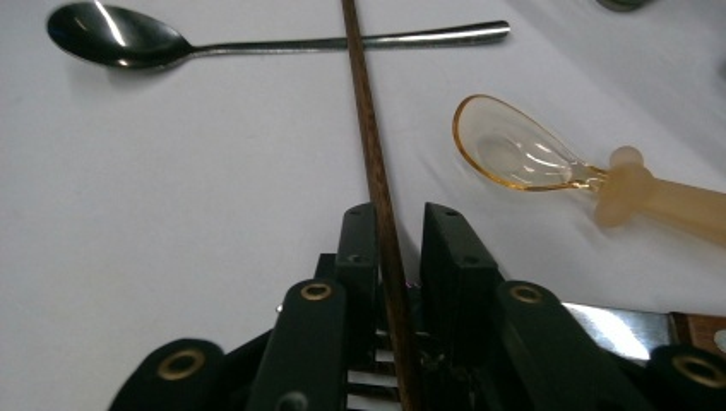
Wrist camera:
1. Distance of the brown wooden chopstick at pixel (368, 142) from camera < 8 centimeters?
nope
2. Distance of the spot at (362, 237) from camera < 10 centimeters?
yep
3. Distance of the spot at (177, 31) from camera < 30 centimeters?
yep
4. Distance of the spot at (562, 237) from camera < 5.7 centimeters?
nope
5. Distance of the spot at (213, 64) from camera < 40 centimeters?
yep
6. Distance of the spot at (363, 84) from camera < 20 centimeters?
yep
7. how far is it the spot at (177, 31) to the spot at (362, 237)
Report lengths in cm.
14.3
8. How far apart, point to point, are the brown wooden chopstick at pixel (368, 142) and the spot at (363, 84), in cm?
2.7
